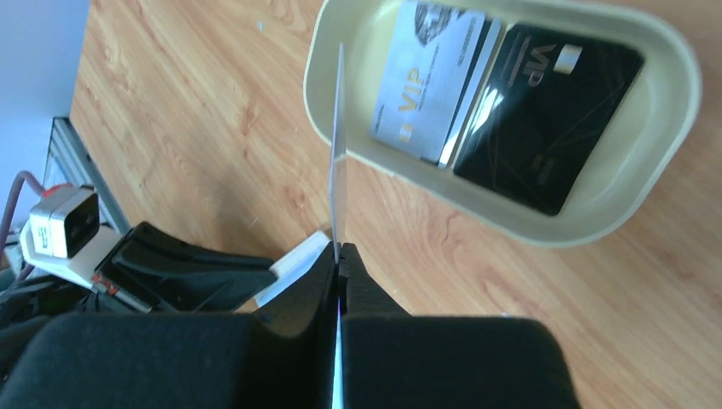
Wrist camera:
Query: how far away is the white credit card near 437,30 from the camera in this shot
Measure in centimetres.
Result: About 21.2cm
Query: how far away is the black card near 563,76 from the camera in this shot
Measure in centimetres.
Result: About 18.2cm
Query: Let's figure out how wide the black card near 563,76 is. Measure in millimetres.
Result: About 63mm
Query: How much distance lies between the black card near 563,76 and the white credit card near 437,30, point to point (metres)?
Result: About 0.074m
